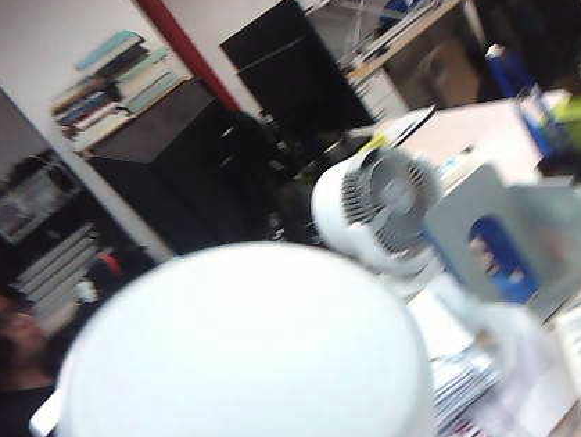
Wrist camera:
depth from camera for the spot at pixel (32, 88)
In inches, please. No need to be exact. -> The camera is 119in from the spot at pixel (32, 88).
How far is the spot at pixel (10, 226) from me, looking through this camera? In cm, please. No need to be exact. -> It's roughly 280cm from the lens.
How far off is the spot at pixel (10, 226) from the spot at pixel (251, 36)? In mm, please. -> My estimate is 1694mm.
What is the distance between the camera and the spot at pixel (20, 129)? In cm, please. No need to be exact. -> The camera is 304cm from the spot at pixel (20, 129).
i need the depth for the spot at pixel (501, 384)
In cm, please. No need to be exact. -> Estimated at 81cm.
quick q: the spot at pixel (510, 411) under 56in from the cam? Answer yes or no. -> Yes
